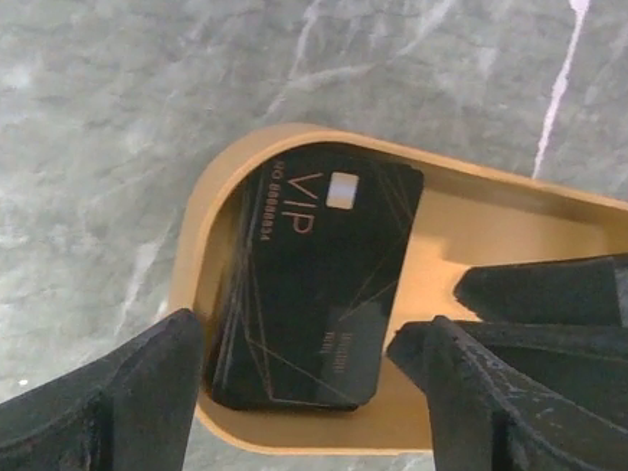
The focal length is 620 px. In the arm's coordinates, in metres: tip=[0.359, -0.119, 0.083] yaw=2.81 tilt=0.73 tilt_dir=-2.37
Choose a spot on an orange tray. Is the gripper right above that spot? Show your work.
Orange tray: pixel (513, 223)
Where the gripper would land: (259, 269)
Offset right in the image ≈ 0.113 m
Offset up in the image ≈ 0.001 m
Image right, in the arm's axes = (cos(yaw), sin(yaw)) = (cos(2.81), sin(2.81)) = (-0.946, 0.326)
Image up, in the arm's axes = (-sin(yaw), cos(yaw)) = (-0.326, -0.946)
Move = offset right × image right + offset up × image up = 0.113 × (-0.946, 0.326) + 0.001 × (-0.326, -0.946) = (-0.107, 0.036) m
Target = tip + move = (0.359, -0.119) + (-0.107, 0.036) = (0.252, -0.083) m
Length of the move = √((-0.107)² + 0.036²) = 0.113 m
Lined up (within 0.02 m)? 0.113 ≥ 0.02, so no
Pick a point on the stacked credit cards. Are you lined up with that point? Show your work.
Stacked credit cards: pixel (313, 274)
Where the gripper would land: (259, 269)
Offset right in the image ≈ 0.017 m
Offset up in the image ≈ -0.004 m
Image right, in the arm's axes = (cos(yaw), sin(yaw)) = (cos(2.81), sin(2.81)) = (-0.946, 0.326)
Image up, in the arm's axes = (-sin(yaw), cos(yaw)) = (-0.326, -0.946)
Move = offset right × image right + offset up × image up = 0.017 × (-0.946, 0.326) + (-0.004) × (-0.326, -0.946) = (-0.015, 0.009) m
Target = tip + move = (0.359, -0.119) + (-0.015, 0.009) = (0.344, -0.110) m
Length of the move = √((-0.015)² + 0.009²) = 0.017 m
Lined up (within 0.02 m)? 0.017 < 0.02, so yes
